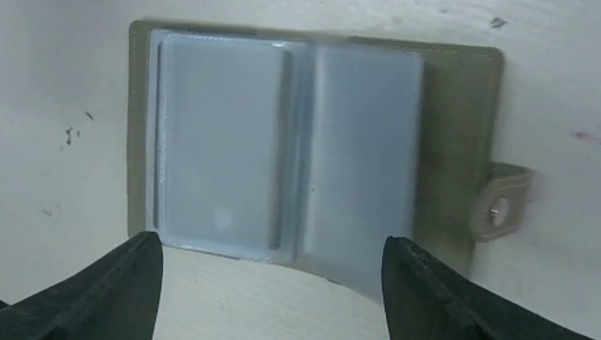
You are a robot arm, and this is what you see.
Q1. Which of the spot at (x=140, y=59) and the spot at (x=136, y=267) is the camera farther from?
A1. spot at (x=140, y=59)

Q2. What's the camera's distance to the spot at (x=34, y=12), in inches? Just the number.
A2. 10.5

Q3. So how far is the spot at (x=34, y=12) from the spot at (x=140, y=59), in inches? Just the number.
A3. 2.4

Q4. If you measured straight from the spot at (x=518, y=121) to the spot at (x=136, y=267) with a ruler, what would you get, in inches? Just the number.
A4. 6.5

Q5. Is the gap between the camera and the spot at (x=123, y=12) smaller than 24 inches? (yes/no)
A5. Yes

